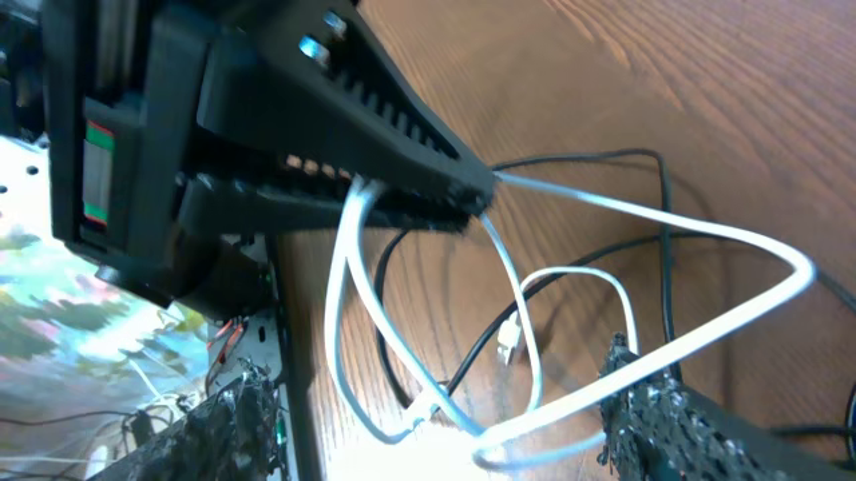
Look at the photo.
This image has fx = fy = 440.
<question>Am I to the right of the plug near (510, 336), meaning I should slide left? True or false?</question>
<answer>False</answer>
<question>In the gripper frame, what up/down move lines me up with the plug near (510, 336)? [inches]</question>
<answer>It's 4.8 in down in the gripper's frame.</answer>
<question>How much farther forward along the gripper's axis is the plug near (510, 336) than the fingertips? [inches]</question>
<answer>It's 7.2 in.</answer>
